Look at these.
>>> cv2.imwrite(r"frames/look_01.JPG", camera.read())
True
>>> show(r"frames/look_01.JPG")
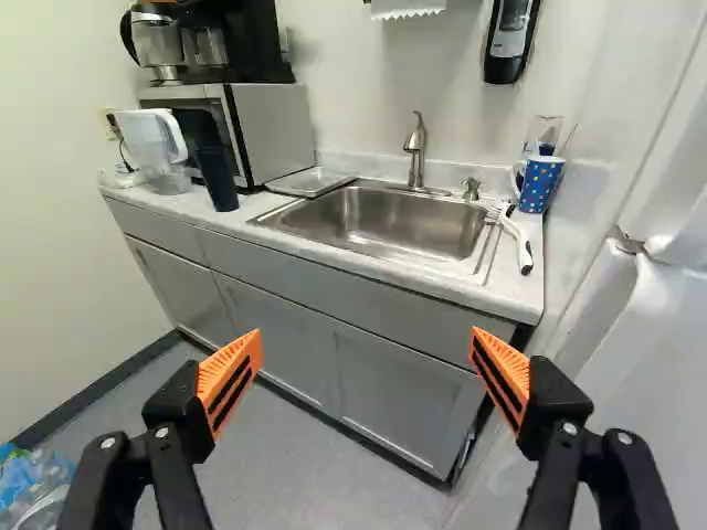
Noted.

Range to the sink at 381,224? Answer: 97.2 centimeters
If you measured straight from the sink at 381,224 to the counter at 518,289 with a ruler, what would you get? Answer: 59.0 centimeters
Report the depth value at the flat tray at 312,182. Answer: 98.4 centimeters
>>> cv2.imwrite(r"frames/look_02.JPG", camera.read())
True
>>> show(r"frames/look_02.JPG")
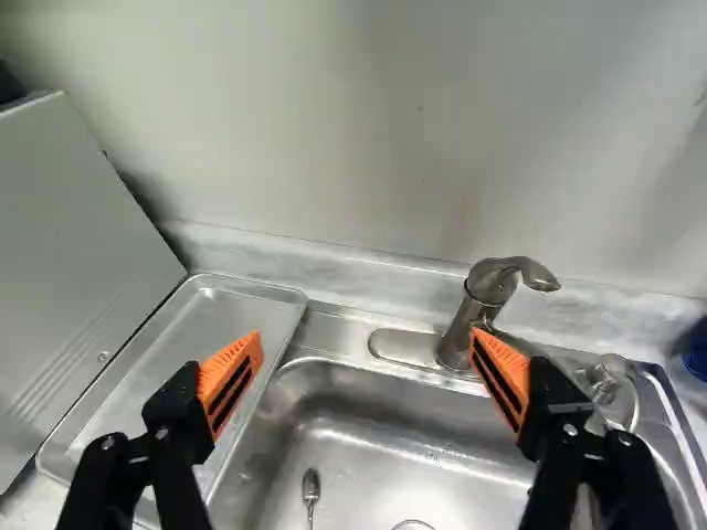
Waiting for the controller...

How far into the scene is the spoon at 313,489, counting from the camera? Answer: 45.4 centimeters
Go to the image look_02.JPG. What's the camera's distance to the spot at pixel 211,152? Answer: 36.7 centimeters
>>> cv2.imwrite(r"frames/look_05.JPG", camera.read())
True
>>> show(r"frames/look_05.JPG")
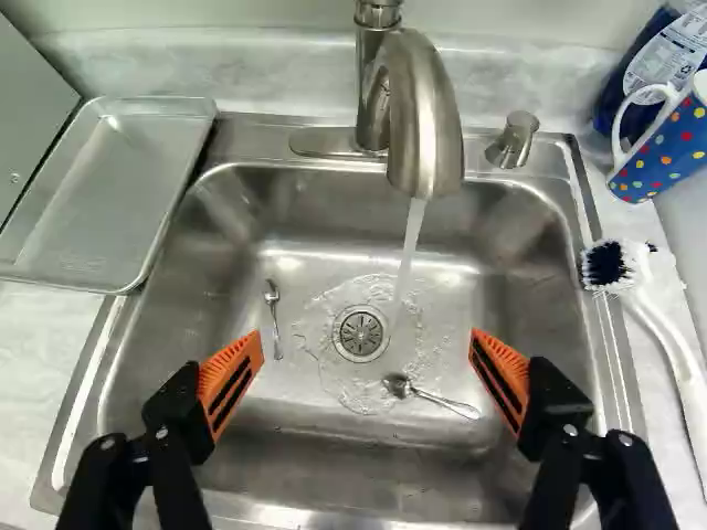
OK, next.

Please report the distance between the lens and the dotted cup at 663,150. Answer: 29.4 centimeters
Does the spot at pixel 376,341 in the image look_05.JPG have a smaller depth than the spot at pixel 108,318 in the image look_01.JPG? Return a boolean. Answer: true
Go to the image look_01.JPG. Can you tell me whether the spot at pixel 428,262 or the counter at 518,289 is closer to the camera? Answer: the counter at 518,289
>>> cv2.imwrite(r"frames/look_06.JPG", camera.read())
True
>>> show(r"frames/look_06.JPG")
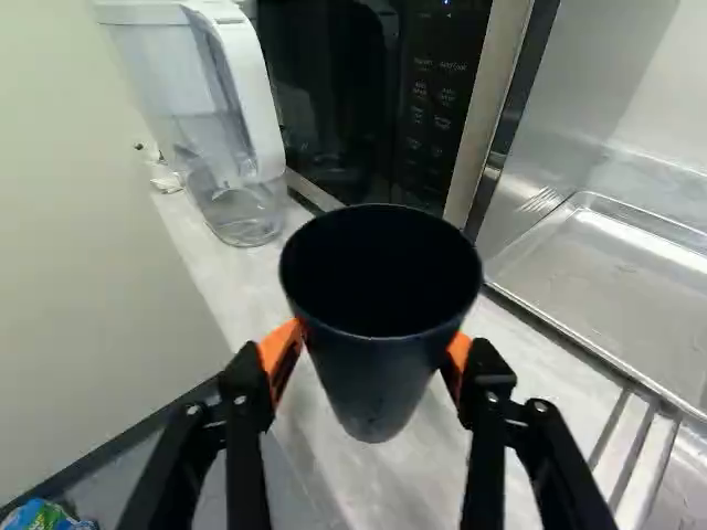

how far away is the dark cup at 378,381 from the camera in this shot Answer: 11.2 centimeters
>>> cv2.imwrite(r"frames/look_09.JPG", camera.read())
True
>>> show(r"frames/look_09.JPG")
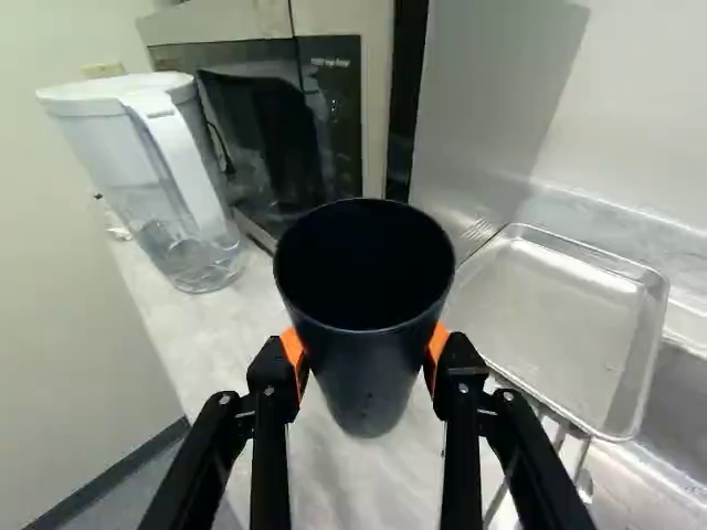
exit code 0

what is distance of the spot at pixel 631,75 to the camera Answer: 34.9 centimeters
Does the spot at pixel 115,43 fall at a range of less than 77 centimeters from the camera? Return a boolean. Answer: true
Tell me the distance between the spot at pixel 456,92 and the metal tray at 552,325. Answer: 31.1 centimeters
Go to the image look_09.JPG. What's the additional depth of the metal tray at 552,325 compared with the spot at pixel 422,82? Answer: 18.5 centimeters
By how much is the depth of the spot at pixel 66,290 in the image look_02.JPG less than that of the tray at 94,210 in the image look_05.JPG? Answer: 6.3 centimeters
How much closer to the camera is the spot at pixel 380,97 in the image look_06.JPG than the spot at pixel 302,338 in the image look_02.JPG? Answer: 20.5 centimeters
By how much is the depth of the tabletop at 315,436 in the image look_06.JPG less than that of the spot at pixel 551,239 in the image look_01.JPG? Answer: 34.5 centimeters
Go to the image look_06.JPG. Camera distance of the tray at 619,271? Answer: 34.0 centimeters
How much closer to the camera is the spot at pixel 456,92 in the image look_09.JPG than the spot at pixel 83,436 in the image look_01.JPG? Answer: 81.8 centimeters
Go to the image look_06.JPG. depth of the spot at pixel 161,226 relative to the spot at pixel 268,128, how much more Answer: 37.9 centimeters
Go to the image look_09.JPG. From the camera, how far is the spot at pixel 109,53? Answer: 43.0 centimeters
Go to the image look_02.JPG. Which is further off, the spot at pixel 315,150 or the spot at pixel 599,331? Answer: the spot at pixel 599,331
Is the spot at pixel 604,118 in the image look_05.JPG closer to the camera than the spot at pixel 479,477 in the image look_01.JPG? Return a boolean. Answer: true
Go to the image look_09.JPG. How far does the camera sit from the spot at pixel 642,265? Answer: 39.6 centimeters
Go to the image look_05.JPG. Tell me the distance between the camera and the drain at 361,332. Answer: 51.7 centimeters
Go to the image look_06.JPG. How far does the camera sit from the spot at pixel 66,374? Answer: 67.5 centimeters
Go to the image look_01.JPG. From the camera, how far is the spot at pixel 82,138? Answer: 90.4 centimeters
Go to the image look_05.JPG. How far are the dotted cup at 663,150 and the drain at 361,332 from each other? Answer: 49.1 centimeters
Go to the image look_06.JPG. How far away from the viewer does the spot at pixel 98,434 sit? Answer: 84.7 centimeters
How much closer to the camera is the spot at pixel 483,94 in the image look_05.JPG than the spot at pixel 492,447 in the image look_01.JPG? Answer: 10.1 centimeters
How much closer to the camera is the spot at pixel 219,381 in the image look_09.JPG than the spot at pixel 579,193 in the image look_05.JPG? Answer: 6.4 centimeters
